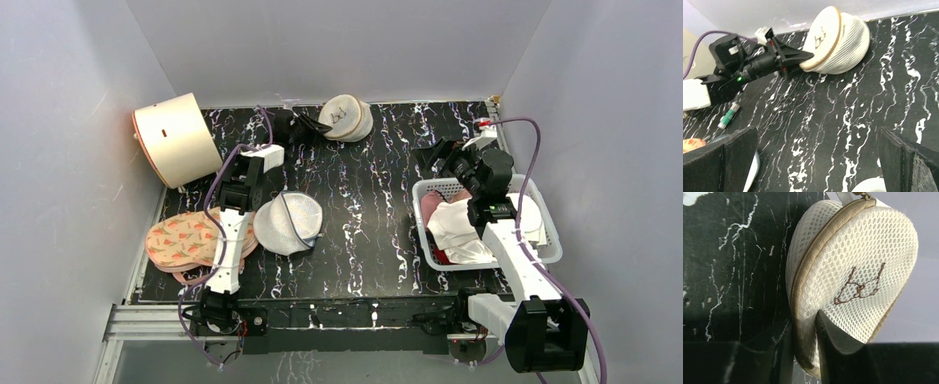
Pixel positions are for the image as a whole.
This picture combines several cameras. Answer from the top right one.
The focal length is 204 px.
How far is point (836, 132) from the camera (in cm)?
42.1
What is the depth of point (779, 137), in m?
0.484
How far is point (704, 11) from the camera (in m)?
0.794
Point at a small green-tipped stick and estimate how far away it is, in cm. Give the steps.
Pixel: (728, 116)
Endpoints: (719, 127), (737, 103)
Size in the image = sqrt((737 - 719)^2 + (127 - 103)^2) = 30 px
Physical size: about 8.5 cm
Distance from the camera = focal length * physical size / size in the image = 204 * 8.5 / 30 = 57.8 cm
